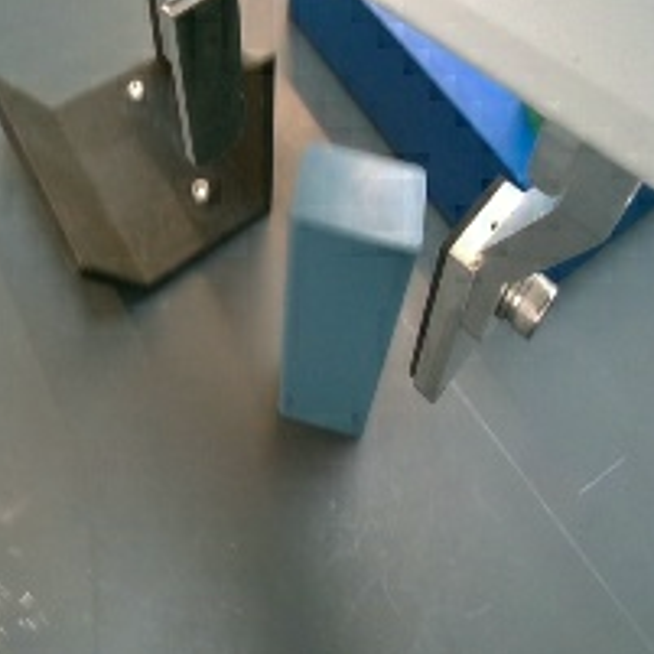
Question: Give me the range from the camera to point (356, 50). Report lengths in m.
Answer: About 0.312 meters from the camera.

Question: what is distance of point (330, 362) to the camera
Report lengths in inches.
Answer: 7.7 inches or so.

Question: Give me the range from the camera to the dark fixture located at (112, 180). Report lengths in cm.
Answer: I'd estimate 27.2 centimeters.

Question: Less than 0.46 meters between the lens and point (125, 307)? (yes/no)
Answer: Yes.

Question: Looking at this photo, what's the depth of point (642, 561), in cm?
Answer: I'd say 22.4 centimeters.

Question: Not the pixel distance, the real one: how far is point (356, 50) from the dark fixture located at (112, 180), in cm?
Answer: I get 15.6 centimeters.

